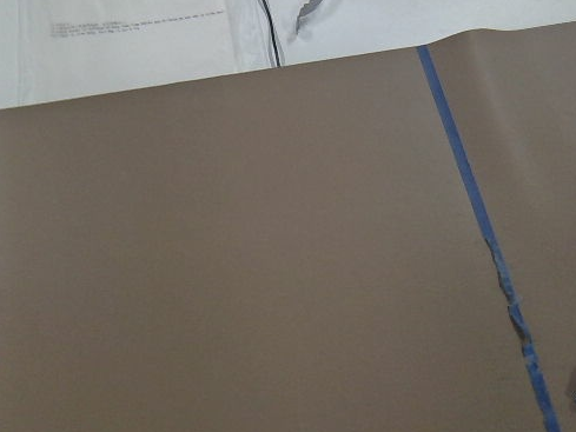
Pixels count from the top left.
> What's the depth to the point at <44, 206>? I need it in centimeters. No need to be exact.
The depth is 45 cm.
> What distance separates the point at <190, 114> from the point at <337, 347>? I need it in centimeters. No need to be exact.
About 24 cm, straight-line.
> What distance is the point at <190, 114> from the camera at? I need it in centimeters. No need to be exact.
Approximately 49 cm.
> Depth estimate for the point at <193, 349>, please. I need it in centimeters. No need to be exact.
That's 41 cm.
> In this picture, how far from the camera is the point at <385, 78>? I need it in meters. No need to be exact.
About 0.51 m from the camera.
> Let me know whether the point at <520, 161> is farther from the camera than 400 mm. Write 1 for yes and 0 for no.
1
